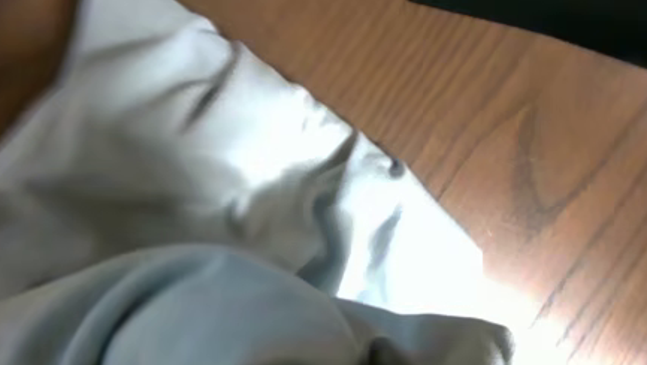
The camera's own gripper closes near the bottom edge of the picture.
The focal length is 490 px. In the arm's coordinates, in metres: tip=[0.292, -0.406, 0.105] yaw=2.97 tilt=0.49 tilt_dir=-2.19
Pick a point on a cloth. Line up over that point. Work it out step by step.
Cloth: at (253, 225)
Going straight down, the gripper lands at: (269, 264)
Offset right in the picture ≈ -0.006 m
Offset up in the picture ≈ 0.016 m
Picture right, in the arm's axes = (cos(yaw), sin(yaw)) = (cos(2.97), sin(2.97)) = (-0.985, 0.171)
Picture up, in the arm's axes = (-sin(yaw), cos(yaw)) = (-0.171, -0.985)
Move = offset right · picture right + offset up · picture up = -0.006 · (-0.985, 0.171) + 0.016 · (-0.171, -0.985) = (0.003, -0.017) m
Target = tip + move = (0.292, -0.406) + (0.003, -0.017) = (0.295, -0.423) m
Distance to move = √(0.003² + (-0.017)²) = 0.017 m
Lined up before the move (within 0.02 m)? 0.017 < 0.02, so yes
